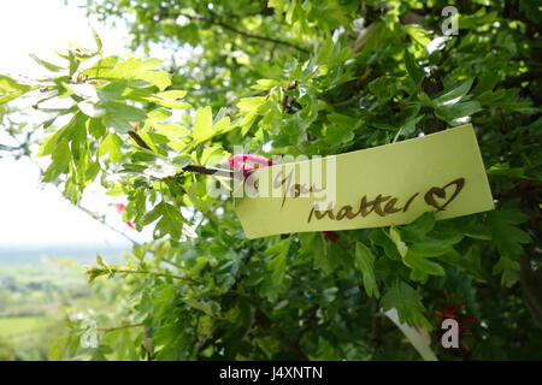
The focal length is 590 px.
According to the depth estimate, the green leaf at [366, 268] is 13.2 in from the camera.
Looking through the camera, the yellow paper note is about 12.8 in away.
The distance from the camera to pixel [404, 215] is 12.7 in.
